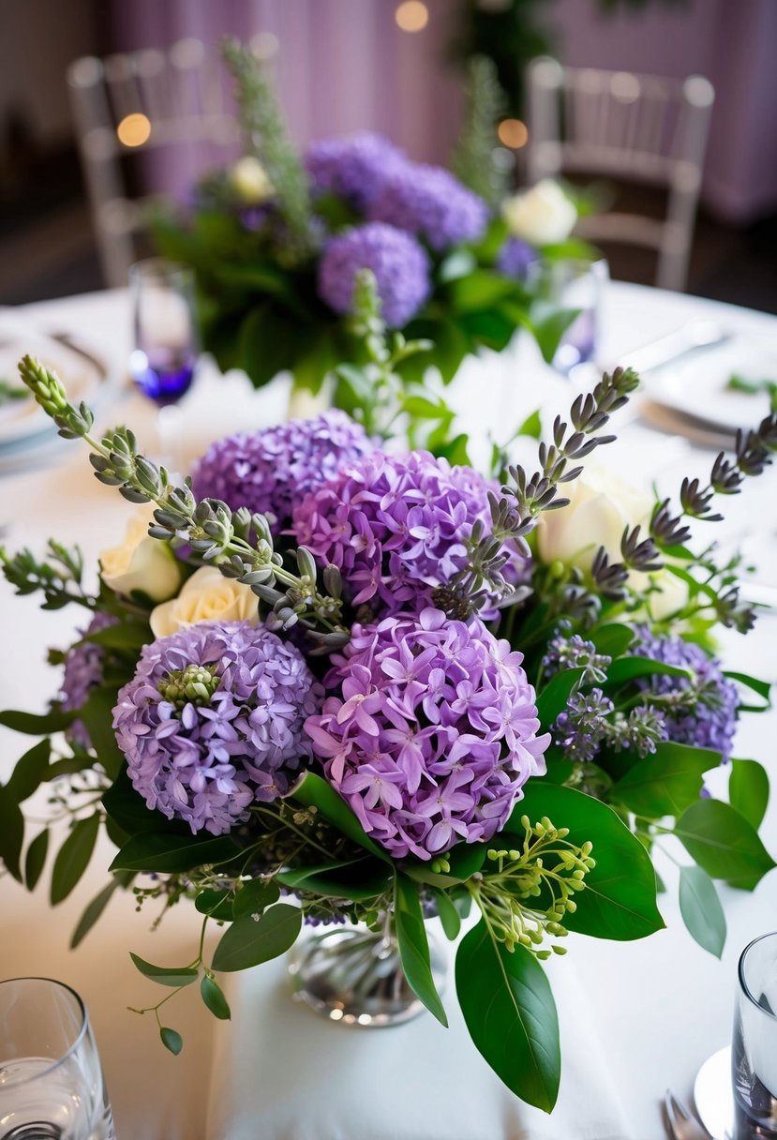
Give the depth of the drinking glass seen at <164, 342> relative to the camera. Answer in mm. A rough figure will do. 1348 millimeters
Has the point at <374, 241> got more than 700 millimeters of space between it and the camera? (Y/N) Y
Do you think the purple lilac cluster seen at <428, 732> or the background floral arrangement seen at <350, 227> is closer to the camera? the purple lilac cluster
